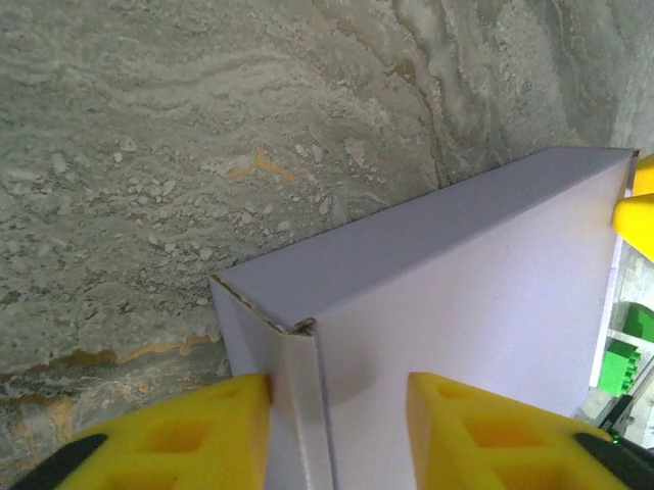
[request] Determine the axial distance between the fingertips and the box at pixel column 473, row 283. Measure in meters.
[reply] It's 0.034 meters.
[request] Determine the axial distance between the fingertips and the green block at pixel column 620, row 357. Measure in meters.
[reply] It's 0.248 meters.
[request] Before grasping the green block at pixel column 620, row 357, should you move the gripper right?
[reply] yes
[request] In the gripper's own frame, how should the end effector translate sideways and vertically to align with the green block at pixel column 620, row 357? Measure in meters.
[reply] Shift 0.288 meters right and 0.204 meters down.
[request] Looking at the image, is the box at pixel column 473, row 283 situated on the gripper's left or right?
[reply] Right for the box at pixel column 473, row 283.
